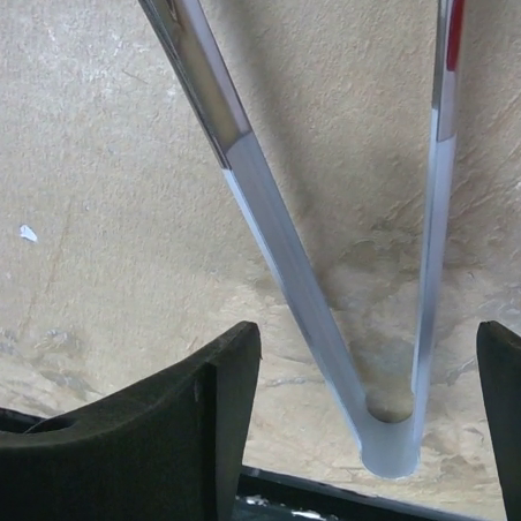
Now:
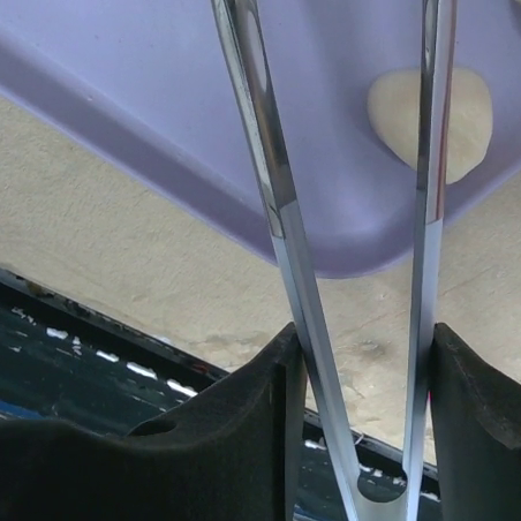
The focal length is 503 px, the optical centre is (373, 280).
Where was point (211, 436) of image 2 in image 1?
on the gripper
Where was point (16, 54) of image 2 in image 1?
out of view
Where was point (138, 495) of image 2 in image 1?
on the gripper
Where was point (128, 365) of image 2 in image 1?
out of view
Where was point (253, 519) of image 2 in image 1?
on the gripper
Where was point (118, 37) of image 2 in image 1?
out of view
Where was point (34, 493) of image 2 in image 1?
on the gripper
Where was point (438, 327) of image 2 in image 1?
on the gripper
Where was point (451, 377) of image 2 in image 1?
on the gripper
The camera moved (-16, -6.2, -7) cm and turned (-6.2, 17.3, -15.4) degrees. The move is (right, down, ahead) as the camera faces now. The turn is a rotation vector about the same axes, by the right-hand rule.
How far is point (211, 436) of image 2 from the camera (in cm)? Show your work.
Match in image 1: it moves with the camera, so can't triangulate
Estimated depth ≈ 6.6 cm
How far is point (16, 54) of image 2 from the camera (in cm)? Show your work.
Match in image 1: out of view, so can't triangulate
Estimated depth ≈ 12.4 cm
